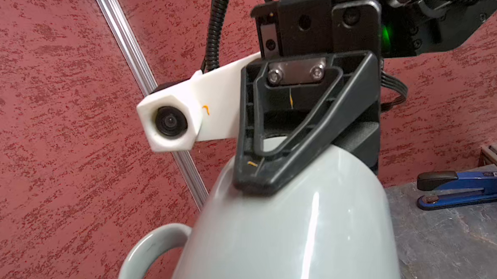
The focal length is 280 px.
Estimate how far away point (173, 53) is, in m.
0.743
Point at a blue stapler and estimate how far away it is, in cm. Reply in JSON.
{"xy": [493, 186], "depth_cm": 49.0}
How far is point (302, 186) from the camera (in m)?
0.089
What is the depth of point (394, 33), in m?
0.211
